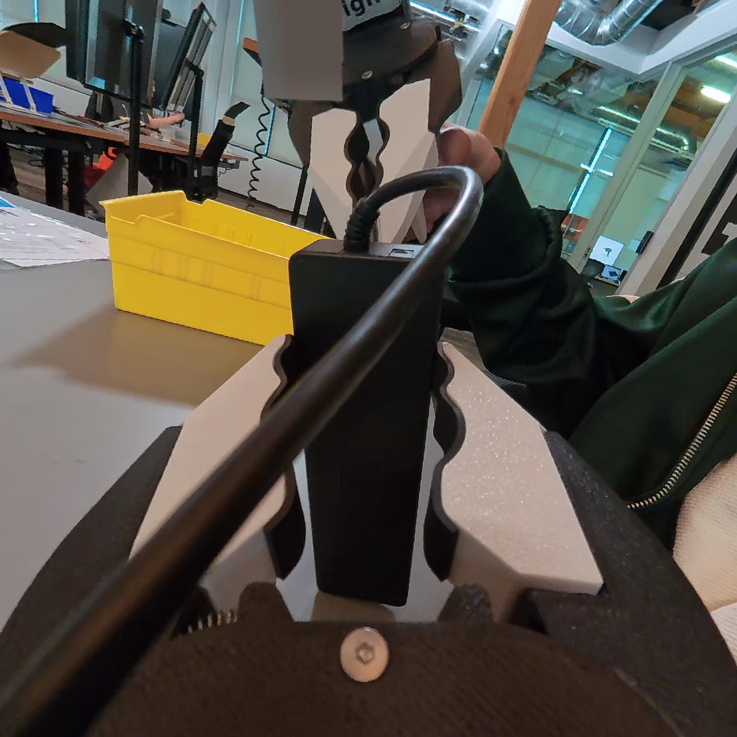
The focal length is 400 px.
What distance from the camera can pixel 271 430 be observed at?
5.8 cm

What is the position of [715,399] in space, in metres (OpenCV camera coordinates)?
(0.223, 0.021, 0.259)

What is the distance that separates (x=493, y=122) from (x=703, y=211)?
2.25m

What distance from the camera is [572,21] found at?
326.9cm

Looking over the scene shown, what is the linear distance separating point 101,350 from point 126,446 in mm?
130

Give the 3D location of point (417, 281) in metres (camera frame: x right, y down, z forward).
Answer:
(0.009, -0.017, 0.079)

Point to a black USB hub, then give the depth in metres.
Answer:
[364, 419], 0.137 metres

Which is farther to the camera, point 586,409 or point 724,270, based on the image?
point 586,409

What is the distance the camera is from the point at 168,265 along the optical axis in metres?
0.39

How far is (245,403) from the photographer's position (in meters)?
0.10

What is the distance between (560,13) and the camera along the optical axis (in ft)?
10.68

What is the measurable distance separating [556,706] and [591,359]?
383 mm

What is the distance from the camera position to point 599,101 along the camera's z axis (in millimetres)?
4767

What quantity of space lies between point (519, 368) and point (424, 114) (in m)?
0.25

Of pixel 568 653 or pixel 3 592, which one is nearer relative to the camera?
pixel 568 653

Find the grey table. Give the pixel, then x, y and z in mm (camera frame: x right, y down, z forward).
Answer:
[20,419], at (-213, 32, 247)

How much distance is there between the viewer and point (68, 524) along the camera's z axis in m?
0.20

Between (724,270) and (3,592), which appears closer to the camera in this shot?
(3,592)

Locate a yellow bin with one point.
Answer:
[202, 262]

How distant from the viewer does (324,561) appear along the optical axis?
6.87 inches
